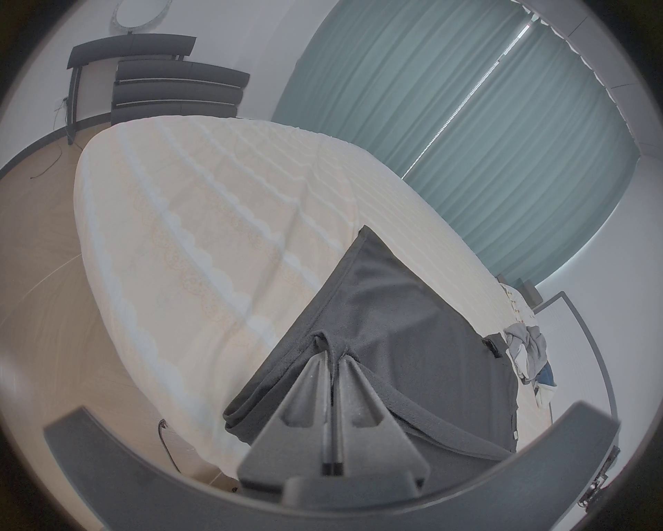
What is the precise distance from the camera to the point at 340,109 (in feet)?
4.387

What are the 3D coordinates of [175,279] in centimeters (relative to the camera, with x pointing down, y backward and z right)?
(1.0, -11.8, -12.6)

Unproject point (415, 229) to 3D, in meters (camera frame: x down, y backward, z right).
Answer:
(-0.112, -0.507, 0.255)

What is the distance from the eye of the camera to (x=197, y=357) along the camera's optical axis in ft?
0.324

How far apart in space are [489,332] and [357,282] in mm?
499

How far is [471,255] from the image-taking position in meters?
0.907

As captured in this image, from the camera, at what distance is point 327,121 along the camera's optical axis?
1.443 meters

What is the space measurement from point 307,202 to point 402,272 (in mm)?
190

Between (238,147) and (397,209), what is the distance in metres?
0.467

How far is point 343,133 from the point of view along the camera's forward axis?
1444 millimetres

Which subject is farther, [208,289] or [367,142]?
[367,142]

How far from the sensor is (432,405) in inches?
5.84

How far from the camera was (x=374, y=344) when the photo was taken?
0.164m

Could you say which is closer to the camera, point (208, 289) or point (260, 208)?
point (208, 289)

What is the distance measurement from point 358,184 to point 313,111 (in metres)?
1.646

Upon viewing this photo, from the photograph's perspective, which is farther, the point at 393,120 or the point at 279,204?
the point at 393,120

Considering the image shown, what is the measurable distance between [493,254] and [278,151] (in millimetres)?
1842

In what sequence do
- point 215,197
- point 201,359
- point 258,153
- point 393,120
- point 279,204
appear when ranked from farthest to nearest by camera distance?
point 393,120 > point 258,153 > point 279,204 > point 215,197 > point 201,359

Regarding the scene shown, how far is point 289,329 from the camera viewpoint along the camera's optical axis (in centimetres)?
14.7

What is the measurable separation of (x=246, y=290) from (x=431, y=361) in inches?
8.99

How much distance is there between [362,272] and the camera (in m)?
0.221

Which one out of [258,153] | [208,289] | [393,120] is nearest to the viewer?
[208,289]

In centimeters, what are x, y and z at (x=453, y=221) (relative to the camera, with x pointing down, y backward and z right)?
(-39.4, -134.9, 107.0)
